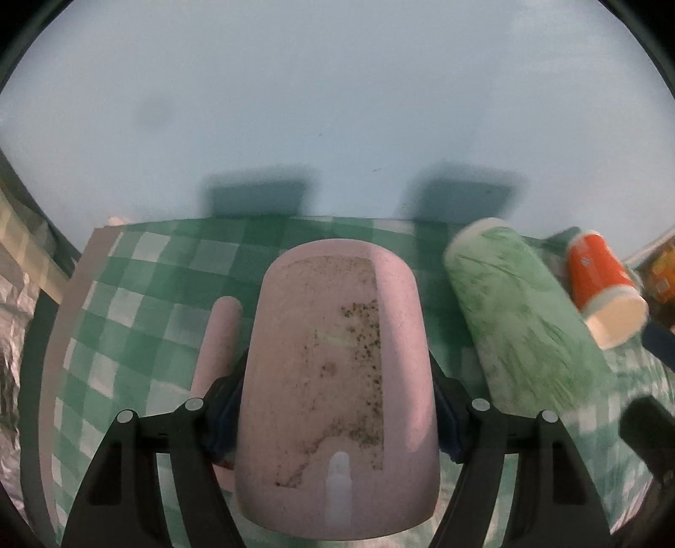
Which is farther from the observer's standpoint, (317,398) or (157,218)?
(157,218)

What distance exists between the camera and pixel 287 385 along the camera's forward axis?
0.214ft

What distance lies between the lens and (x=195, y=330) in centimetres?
14.5

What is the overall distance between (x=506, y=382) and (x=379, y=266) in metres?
0.09

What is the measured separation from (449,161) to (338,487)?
0.643ft

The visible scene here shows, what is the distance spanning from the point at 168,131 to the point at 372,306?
0.18 m

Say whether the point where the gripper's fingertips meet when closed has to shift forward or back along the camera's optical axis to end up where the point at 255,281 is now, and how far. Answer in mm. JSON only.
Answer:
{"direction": "forward", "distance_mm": 35}

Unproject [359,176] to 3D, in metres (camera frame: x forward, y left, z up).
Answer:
(0.180, -0.017, 0.080)

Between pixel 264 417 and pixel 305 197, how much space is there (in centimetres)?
17.0

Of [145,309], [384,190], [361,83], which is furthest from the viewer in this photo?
[384,190]

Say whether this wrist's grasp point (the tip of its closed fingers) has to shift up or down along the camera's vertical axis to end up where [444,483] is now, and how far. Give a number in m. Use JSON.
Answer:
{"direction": "down", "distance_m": 0.080}

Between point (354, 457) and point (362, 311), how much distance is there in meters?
0.04

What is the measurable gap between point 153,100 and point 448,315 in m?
0.25

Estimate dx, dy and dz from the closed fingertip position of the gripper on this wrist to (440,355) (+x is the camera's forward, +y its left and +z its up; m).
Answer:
(0.016, -0.064, -0.009)

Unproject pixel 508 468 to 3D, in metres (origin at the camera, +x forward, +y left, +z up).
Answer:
(0.109, -0.114, -0.122)

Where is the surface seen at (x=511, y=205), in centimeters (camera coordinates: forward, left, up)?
(18.9, -16.0, 7.2)

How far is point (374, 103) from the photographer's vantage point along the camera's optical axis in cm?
12.9

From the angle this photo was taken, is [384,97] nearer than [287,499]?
No

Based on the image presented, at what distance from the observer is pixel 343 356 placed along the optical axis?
0.225ft

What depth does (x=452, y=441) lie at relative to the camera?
6.1cm

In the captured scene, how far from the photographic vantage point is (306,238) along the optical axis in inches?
7.34

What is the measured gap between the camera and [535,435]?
5.0 centimetres

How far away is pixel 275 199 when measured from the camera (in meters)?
0.20

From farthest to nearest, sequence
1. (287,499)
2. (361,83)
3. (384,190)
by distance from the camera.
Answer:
(384,190) → (361,83) → (287,499)

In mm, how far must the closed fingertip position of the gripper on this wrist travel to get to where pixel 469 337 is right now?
92

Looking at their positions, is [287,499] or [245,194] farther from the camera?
[245,194]

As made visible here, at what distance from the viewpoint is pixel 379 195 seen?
7.65 inches
